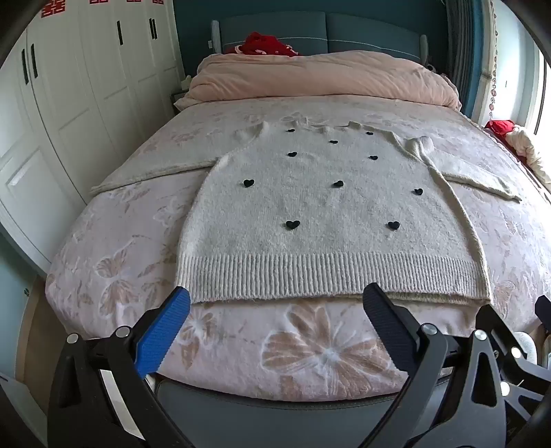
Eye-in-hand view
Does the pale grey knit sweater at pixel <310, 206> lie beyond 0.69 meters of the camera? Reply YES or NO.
NO.

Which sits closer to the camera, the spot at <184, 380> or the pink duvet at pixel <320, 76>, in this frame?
The spot at <184, 380> sits closer.

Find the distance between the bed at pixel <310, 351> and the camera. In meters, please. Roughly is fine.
It's about 0.19 meters away.

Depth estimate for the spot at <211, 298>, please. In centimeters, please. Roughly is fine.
23 centimeters.

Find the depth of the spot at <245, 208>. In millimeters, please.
Its depth is about 340 millimeters.

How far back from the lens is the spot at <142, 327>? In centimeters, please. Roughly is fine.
Estimated at 6 centimeters.

